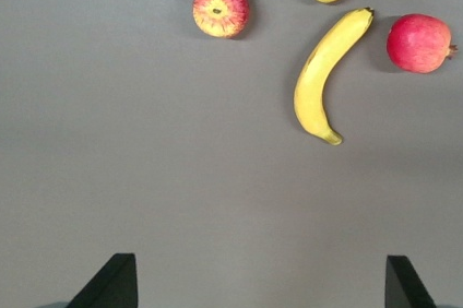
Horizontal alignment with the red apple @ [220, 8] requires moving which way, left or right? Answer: left
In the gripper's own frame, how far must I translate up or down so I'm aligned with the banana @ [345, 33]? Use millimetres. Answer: 136 mm up
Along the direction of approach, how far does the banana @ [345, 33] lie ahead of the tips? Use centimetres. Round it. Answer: 39 cm
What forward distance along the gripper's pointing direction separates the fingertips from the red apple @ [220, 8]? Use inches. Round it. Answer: 15 in
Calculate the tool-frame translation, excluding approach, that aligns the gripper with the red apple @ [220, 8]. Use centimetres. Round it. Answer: 7 cm left / 16 cm up
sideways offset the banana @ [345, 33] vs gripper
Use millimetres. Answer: 85 mm right
